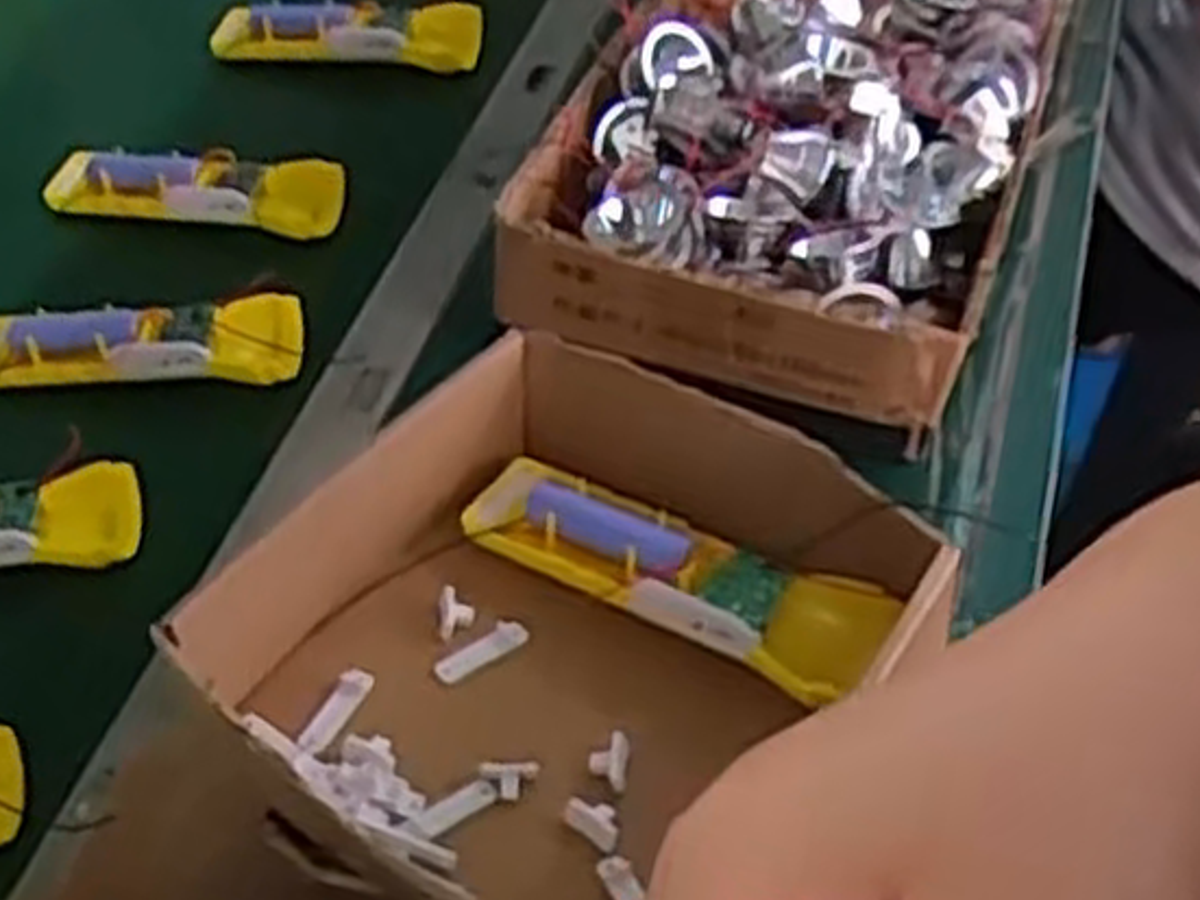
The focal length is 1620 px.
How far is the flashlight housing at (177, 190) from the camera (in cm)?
89.6
